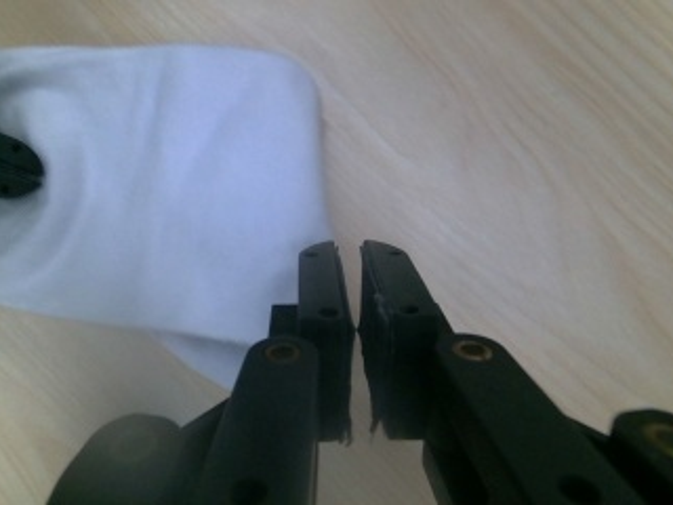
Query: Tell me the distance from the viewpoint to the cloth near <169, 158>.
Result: It's 6 inches away.
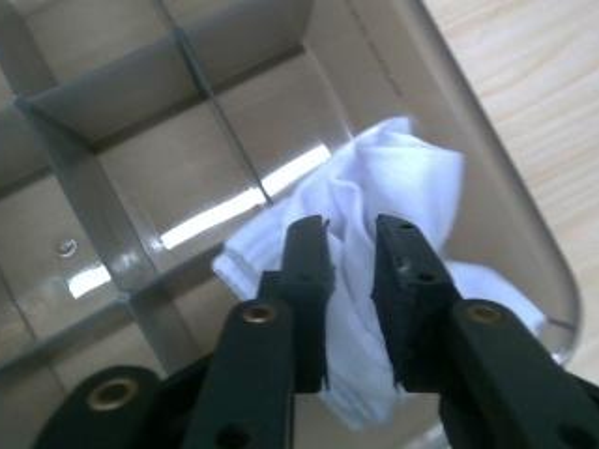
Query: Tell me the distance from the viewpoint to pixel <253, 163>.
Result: It's 8 inches away.
